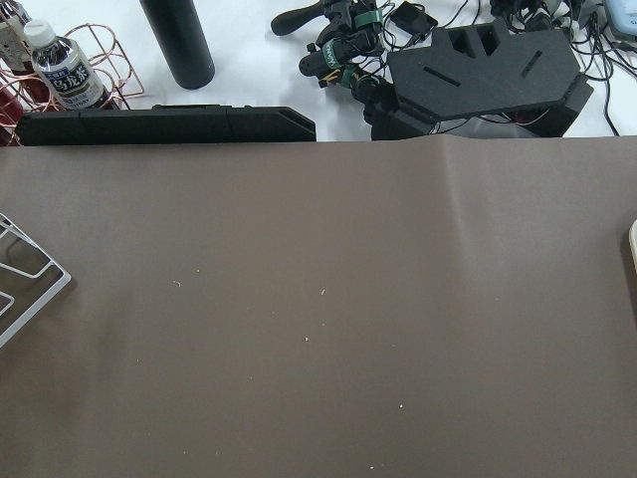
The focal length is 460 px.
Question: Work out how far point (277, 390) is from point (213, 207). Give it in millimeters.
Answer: 232 mm.

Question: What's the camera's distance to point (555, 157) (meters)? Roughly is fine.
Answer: 0.58 m.

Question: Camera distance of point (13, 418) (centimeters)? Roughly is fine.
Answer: 48 cm.

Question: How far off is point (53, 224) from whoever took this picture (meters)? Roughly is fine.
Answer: 0.57 m.

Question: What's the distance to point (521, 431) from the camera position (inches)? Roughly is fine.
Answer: 18 in.

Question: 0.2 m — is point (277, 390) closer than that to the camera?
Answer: No.

